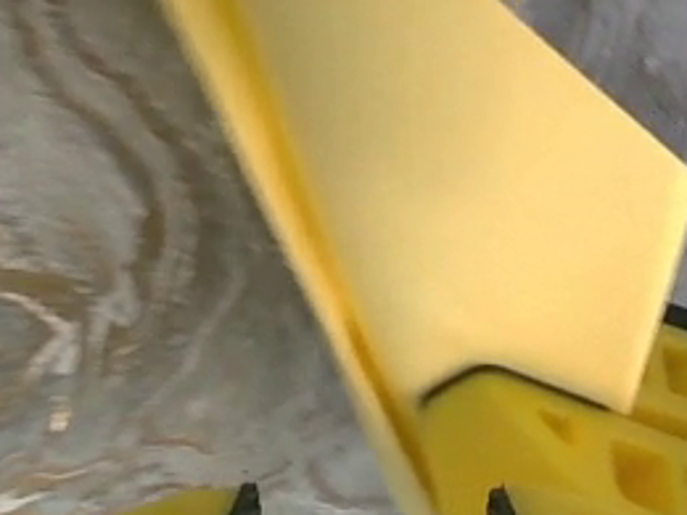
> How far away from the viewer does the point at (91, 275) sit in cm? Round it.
Around 15 centimetres.
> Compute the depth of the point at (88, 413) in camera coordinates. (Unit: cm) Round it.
Around 16 centimetres.
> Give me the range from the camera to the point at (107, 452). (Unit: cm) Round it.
Around 17 centimetres.
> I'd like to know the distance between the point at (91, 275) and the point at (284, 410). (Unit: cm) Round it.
Around 6 centimetres.
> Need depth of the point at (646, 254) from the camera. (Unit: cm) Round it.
Around 14 centimetres.
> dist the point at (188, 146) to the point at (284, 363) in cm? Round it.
Around 5 centimetres.
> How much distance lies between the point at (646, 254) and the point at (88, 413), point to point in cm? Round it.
Around 9 centimetres.
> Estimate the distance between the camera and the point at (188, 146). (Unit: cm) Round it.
Around 16 centimetres.
